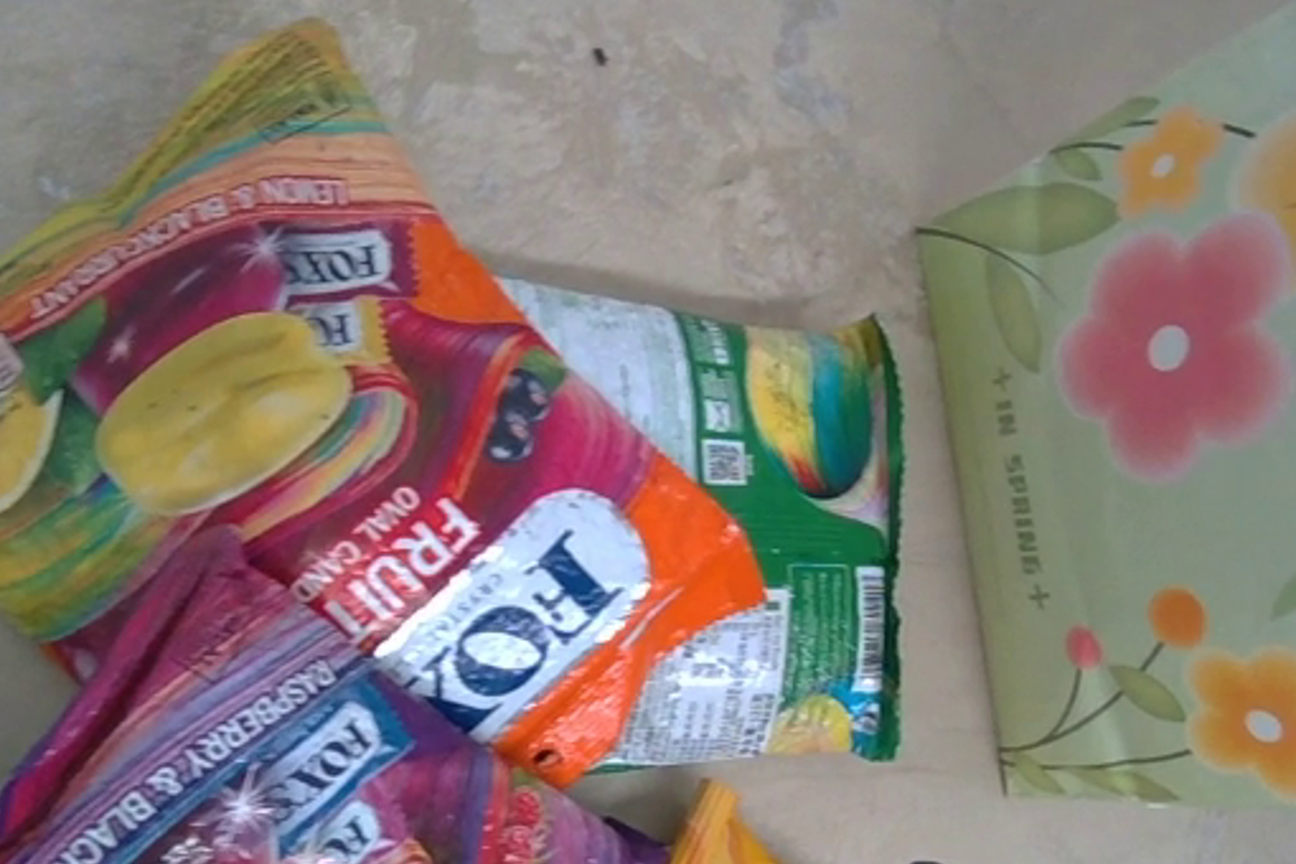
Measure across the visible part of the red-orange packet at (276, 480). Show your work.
True span ~ 14.8 cm
Edges: (56, 217), (506, 756)
Span in the image = sqrt((506 - 56)**2 + (756 - 217)**2) = 702 px
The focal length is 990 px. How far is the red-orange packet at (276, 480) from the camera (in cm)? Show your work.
Distance from the camera = focal length * true span / span in the image = 990 * 14.8 / 702 = 20.9 cm
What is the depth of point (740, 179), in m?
0.322
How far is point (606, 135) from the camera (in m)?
0.298
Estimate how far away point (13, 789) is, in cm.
15.8
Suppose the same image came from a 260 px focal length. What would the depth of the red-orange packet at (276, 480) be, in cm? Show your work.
Distance from the camera = focal length * true span / span in the image = 260 * 14.8 / 702 = 5.5 cm
